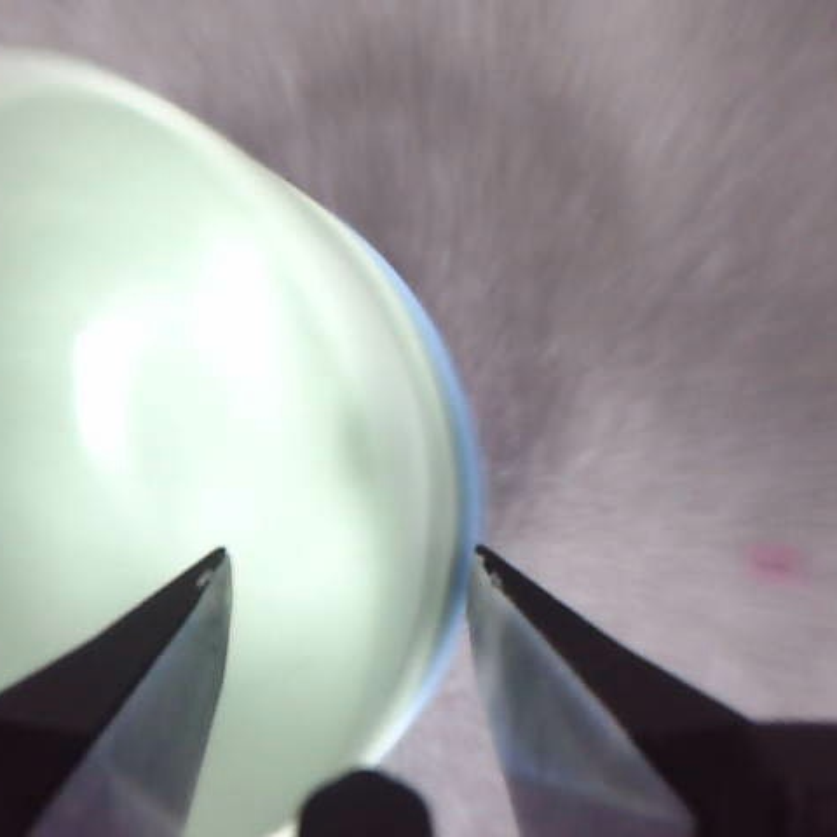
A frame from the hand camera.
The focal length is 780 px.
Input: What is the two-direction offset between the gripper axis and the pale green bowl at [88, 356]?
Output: 6.9 cm left, 1.2 cm up
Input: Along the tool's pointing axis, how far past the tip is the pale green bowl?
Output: around 8.4 cm
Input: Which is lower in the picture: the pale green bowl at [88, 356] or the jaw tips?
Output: the jaw tips
